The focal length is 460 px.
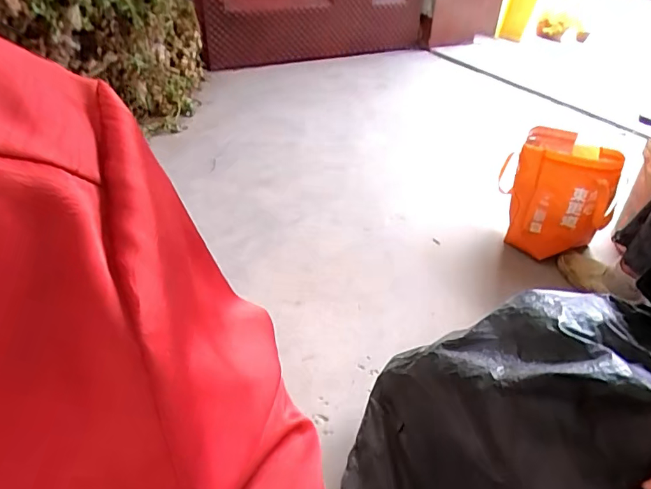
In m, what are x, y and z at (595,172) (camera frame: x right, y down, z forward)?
(0.665, -0.178, 1.100)

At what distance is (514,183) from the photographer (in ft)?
4.262

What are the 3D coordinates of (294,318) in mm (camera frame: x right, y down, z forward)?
(-65, 161, 1022)

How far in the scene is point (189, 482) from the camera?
6.89 inches

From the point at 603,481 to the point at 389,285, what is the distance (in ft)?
2.068

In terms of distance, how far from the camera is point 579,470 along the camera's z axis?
0.510 m

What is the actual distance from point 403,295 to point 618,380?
21.62 inches

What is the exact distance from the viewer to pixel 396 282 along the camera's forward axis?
1082mm

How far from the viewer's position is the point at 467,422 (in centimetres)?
59.3

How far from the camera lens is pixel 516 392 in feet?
1.853

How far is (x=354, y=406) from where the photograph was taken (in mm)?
862

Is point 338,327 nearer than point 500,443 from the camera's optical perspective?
No

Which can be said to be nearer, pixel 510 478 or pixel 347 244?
pixel 510 478

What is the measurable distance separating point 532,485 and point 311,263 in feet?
2.613

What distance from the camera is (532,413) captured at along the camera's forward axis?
55.0 cm

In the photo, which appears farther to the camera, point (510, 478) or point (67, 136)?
point (510, 478)

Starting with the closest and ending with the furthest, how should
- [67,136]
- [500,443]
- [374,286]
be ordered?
[67,136], [500,443], [374,286]

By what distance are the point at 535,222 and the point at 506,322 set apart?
0.619 metres

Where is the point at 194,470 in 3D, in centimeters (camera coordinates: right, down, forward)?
(-4.8, 8.4, 17.7)

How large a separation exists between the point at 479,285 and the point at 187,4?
152.1cm

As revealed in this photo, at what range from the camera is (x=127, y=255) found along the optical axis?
6.04 inches

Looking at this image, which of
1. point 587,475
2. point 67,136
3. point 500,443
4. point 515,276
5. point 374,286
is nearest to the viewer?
point 67,136

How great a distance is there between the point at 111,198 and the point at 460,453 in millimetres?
572
